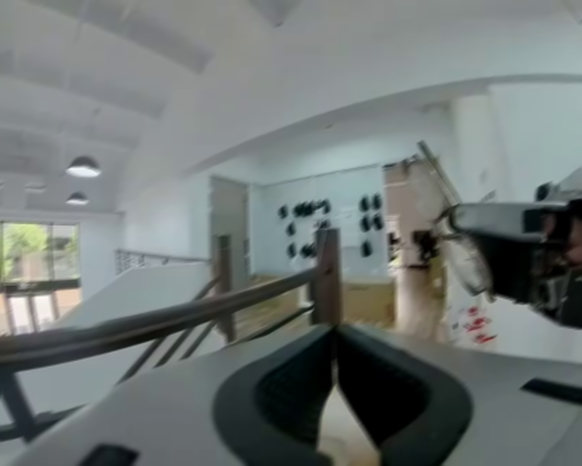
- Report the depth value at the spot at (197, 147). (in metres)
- around 2.46 m
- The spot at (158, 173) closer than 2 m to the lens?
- no
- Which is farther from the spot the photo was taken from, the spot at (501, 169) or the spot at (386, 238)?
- the spot at (386, 238)
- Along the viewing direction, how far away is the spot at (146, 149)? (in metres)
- around 3.79 m
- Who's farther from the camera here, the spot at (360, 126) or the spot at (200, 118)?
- the spot at (360, 126)
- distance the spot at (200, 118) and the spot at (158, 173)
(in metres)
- around 1.39 m
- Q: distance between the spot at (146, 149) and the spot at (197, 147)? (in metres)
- around 2.33 m
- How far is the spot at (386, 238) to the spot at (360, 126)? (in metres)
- around 1.91 m
